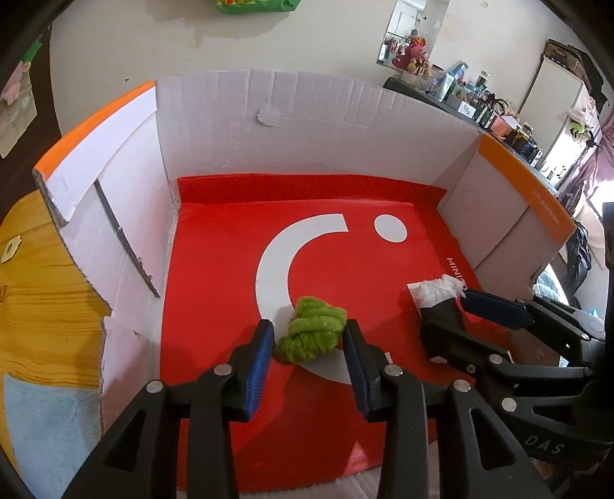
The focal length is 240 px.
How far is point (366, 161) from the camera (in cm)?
17.8
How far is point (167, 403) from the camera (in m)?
0.059
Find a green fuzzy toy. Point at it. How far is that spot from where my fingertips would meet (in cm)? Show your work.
Where the fingertips would meet: pixel (307, 327), depth ≈ 13.1 cm
Green fuzzy toy: pixel (316, 326), depth ≈ 10.6 cm
Forward = object depth - fingertip depth = 10.6 - 13.1 = -2.5 cm
Right of the fingertips ≈ 0.4 cm
Down from the fingertips ≈ -0.7 cm
Total distance = sqrt(forward^2 + right^2 + down^2) = sqrt((-2.5)^2 + 0.4^2 + (-0.7)^2) = 2.6 cm
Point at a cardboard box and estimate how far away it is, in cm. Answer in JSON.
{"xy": [126, 156], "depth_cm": 8.1}
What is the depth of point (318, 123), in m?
0.147
